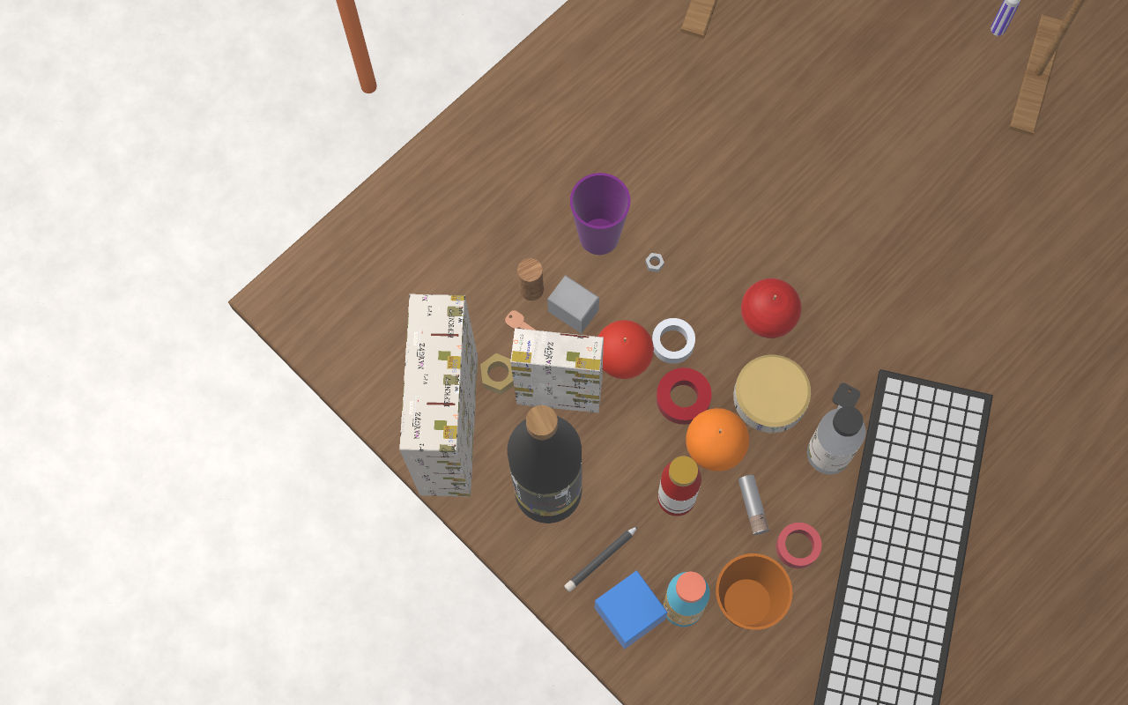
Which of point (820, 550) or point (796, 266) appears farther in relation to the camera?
point (796, 266)

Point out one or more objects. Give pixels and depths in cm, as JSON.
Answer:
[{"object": "box", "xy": [557, 369], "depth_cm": 169.6}, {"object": "bottle", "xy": [679, 486], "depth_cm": 169.7}]

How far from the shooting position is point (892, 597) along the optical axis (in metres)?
1.760

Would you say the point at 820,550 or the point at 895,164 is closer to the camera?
the point at 820,550

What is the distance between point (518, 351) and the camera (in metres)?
1.691

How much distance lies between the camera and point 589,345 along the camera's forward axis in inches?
66.63

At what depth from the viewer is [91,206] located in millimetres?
2755

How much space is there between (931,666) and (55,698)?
4.696 ft

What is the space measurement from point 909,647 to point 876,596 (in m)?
0.064

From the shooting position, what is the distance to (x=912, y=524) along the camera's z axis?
1781 mm

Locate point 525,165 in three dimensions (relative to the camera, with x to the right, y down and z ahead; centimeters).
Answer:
(-4.6, -22.5, 193.6)

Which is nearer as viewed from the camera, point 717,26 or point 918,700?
point 918,700

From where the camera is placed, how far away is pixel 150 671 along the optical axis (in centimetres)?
251.5

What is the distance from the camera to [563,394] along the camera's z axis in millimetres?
1783

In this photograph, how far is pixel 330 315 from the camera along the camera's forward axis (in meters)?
1.881

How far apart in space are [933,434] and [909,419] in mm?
31

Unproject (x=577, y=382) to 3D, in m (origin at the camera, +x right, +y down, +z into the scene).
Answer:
(0.015, 0.032, 1.731)

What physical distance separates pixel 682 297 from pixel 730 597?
35.5 centimetres
